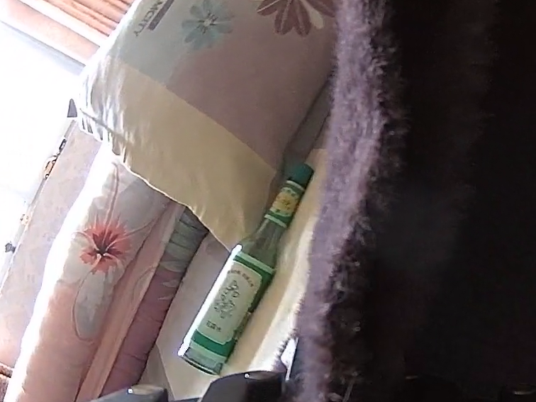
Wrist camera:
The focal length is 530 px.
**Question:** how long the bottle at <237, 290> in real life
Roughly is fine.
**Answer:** 24cm

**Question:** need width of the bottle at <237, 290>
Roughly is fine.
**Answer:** 5cm

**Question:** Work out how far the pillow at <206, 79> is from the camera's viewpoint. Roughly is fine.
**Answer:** 55cm

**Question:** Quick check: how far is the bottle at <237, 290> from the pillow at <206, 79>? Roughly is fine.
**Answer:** 23cm

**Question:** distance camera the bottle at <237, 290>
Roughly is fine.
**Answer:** 52cm

